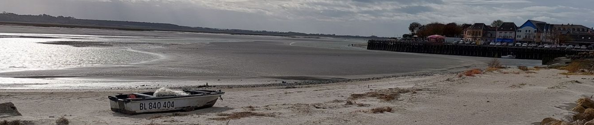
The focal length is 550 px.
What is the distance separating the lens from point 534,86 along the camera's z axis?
65.5 ft

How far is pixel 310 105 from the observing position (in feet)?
46.3

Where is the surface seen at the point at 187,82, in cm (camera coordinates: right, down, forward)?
(-453, 83, 2265)

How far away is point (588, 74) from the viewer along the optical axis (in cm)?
2756

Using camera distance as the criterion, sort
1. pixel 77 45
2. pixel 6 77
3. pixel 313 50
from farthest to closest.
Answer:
1. pixel 313 50
2. pixel 77 45
3. pixel 6 77

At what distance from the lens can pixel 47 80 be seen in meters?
21.8

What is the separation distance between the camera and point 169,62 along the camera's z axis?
112ft

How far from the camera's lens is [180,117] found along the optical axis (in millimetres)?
11888

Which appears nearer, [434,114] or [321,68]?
[434,114]

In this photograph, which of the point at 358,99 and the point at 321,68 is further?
the point at 321,68

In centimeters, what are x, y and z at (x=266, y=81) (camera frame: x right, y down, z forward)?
(-137, 83, 2444)

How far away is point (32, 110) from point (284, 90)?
28.1 ft

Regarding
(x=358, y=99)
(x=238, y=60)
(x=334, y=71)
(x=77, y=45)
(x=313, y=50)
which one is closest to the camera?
(x=358, y=99)

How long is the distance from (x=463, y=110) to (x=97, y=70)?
18907mm

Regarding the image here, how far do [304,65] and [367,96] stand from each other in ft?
67.3

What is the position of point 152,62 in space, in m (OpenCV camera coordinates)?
(-8.82, 0.03, 33.19)

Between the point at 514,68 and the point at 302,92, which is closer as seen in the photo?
the point at 302,92

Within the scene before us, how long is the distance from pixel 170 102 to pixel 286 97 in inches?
175

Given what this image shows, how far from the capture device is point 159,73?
2669 cm

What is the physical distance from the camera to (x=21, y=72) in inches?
975

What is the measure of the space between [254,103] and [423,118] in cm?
452

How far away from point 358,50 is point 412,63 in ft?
107

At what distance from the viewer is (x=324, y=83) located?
924 inches
